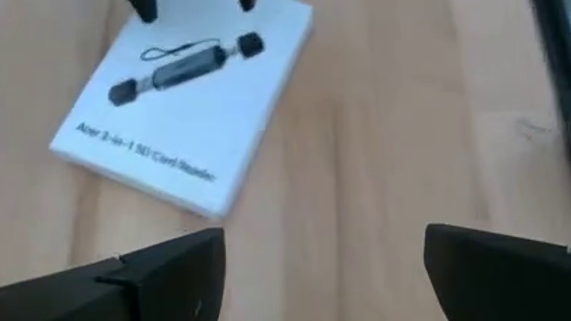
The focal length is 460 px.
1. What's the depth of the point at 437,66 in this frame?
9.2 in.
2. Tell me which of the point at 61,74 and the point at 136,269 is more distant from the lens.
The point at 61,74.
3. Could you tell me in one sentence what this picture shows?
A flat white box for an Acer card reader lies on a light wooden surface, with dark gripper fingers reaching in at the bottom of the view.
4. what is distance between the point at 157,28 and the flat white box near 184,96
1.6 in.
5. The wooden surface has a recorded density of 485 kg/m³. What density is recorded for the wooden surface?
485 kg/m³
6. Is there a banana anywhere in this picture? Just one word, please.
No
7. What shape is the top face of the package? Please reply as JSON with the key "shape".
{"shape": "rectangular"}
